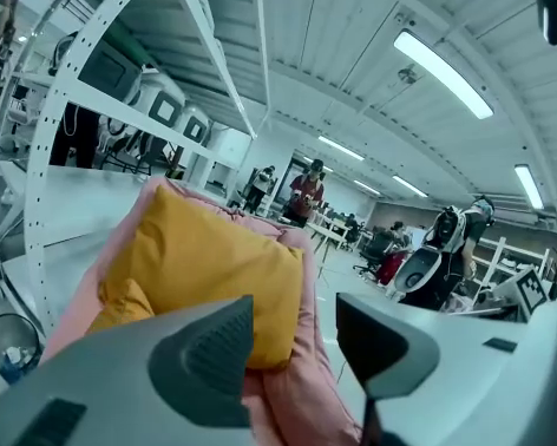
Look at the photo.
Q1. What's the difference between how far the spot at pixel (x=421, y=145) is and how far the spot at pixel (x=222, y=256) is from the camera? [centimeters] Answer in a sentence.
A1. Measured from the camera, the spot at pixel (x=421, y=145) sits behind the spot at pixel (x=222, y=256) by 199.0 cm.

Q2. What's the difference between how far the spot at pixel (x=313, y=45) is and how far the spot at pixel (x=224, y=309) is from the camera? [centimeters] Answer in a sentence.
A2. Measured from the camera, the spot at pixel (x=313, y=45) sits behind the spot at pixel (x=224, y=309) by 150.3 cm.

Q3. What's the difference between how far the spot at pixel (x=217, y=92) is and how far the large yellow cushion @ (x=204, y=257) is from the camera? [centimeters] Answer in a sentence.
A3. Measured from the camera, the spot at pixel (x=217, y=92) sits behind the large yellow cushion @ (x=204, y=257) by 61.2 cm.

